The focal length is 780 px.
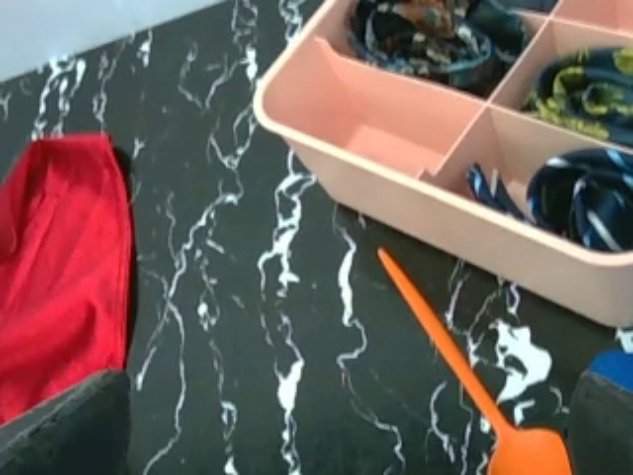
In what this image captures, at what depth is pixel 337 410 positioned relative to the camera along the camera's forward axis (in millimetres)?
401

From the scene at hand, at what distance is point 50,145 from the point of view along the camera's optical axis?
1.977 ft

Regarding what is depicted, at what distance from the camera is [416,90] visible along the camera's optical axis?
40.8 centimetres

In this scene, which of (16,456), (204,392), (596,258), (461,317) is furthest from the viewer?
(204,392)

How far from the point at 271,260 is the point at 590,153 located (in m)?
0.203

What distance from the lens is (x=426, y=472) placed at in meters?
0.365

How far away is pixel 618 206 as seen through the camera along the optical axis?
0.341m

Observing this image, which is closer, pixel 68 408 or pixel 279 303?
pixel 68 408

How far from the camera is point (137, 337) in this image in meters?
0.482

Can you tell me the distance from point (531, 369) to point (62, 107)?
446mm

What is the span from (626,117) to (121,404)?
0.292 metres

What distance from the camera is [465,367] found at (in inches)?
15.05

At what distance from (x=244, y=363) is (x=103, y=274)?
132 mm

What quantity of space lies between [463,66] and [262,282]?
0.559ft

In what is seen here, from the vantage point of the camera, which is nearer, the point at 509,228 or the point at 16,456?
the point at 16,456

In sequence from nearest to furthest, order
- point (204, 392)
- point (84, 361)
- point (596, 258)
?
point (596, 258)
point (204, 392)
point (84, 361)

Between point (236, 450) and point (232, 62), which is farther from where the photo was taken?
point (232, 62)

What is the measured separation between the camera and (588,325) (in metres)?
0.372

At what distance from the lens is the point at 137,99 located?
2.001 ft

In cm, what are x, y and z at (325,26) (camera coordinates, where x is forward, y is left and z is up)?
(44.2, -0.5, 11.7)

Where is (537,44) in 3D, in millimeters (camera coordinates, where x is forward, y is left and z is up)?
(390, -111, 96)

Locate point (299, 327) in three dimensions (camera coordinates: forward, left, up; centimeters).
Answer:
(43.8, 0.9, -5.1)

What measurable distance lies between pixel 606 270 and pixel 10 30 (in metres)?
0.542
